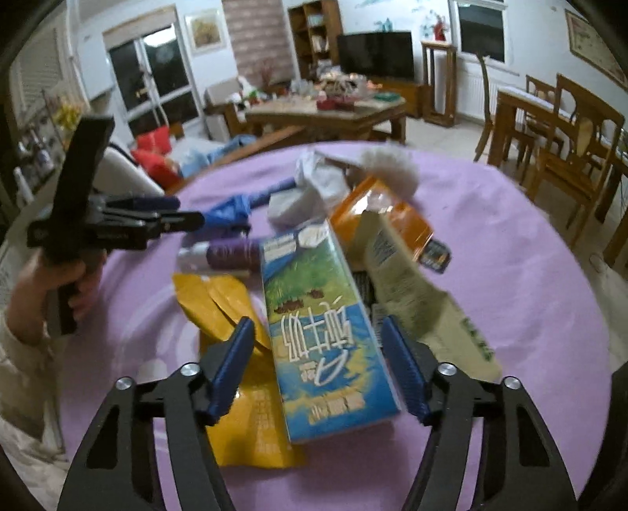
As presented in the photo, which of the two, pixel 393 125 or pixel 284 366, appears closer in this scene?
pixel 284 366

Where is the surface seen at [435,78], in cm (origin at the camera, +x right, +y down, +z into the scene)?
(155.9, -240.6, 219.1)

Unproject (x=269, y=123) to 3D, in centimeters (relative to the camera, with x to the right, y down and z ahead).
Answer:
(-43.8, -134.3, 203.8)

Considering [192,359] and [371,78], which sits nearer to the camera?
[192,359]

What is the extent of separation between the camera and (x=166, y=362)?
0.514 ft

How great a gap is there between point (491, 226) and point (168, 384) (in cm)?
27.4

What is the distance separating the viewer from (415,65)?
2.173 m

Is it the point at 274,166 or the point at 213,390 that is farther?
the point at 274,166

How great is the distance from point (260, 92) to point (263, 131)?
39.67 inches

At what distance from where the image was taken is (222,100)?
2707 mm

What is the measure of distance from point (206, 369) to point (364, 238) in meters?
0.137

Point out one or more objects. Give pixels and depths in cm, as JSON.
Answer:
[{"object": "tan wrapper", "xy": [415, 307], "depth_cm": 13.7}, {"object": "round bench", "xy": [511, 243], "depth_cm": 17.9}, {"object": "purple tube", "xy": [231, 253], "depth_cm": 18.3}, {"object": "orange pack", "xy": [407, 223], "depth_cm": 19.1}, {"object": "blue-and-green carton", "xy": [326, 326], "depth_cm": 11.3}, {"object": "yellow bag", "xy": [252, 412], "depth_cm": 12.2}]

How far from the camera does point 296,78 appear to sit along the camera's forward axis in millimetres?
3400

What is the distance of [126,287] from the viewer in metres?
0.214

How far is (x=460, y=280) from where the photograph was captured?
6.63 inches

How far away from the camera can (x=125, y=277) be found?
8.80 inches

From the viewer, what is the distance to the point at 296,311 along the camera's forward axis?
4.83 inches

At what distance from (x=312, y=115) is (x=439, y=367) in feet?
6.302
